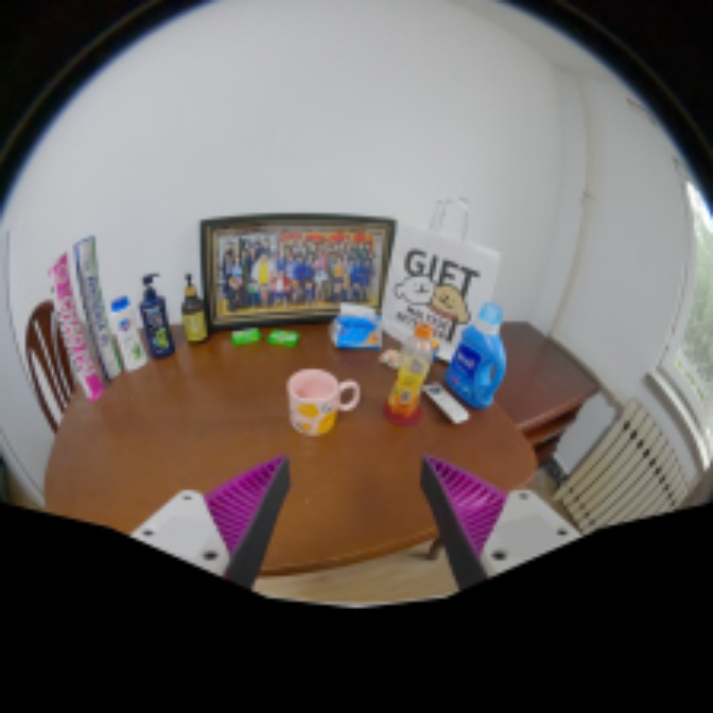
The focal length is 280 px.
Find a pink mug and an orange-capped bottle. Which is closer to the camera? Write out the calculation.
Pink mug: pixel (316, 415), depth ≈ 49.7 cm
Orange-capped bottle: pixel (402, 405), depth ≈ 56.6 cm
Depths: 49.7 < 56.6
Closer: pink mug
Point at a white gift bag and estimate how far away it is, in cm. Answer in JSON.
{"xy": [440, 281], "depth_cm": 71.7}
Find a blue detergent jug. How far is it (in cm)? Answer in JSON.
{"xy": [475, 367], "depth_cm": 62.2}
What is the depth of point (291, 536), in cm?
34.9
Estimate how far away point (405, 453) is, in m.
0.516
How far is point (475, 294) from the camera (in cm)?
67.0
